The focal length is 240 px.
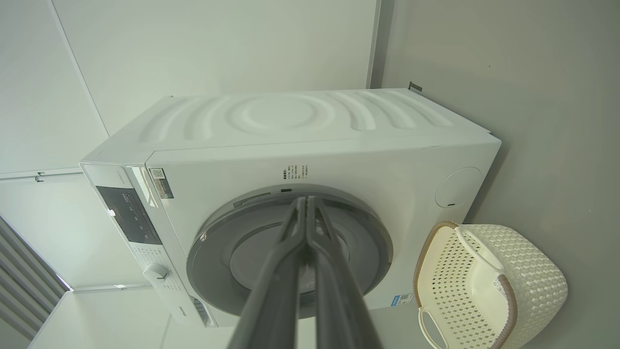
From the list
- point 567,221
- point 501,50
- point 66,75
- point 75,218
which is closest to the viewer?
point 567,221

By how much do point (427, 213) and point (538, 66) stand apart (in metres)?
0.350

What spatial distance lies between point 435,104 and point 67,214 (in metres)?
1.539

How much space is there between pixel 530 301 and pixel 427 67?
678mm

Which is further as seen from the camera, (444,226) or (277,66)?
(277,66)

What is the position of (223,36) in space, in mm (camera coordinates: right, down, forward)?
(-307, -504, 850)

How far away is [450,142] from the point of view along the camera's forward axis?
463 millimetres

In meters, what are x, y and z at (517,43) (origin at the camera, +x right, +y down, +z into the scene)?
(0.414, -0.266, 0.456)

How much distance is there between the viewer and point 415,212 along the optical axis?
54.7cm

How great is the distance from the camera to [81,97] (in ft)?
2.761

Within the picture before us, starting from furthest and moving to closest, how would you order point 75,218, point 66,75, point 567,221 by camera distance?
1. point 75,218
2. point 66,75
3. point 567,221

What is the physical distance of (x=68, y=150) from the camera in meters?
0.927

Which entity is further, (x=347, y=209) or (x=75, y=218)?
(x=75, y=218)

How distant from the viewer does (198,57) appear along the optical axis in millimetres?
873

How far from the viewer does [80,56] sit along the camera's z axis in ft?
2.624

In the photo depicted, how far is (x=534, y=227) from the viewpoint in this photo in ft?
1.461

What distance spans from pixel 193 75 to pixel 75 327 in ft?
4.436

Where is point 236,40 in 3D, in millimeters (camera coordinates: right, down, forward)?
(-263, -498, 867)

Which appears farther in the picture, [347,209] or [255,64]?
[255,64]

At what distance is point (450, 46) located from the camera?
651 mm

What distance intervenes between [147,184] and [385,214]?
475 mm

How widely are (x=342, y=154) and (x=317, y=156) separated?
4.4 cm

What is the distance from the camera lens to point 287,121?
512 mm
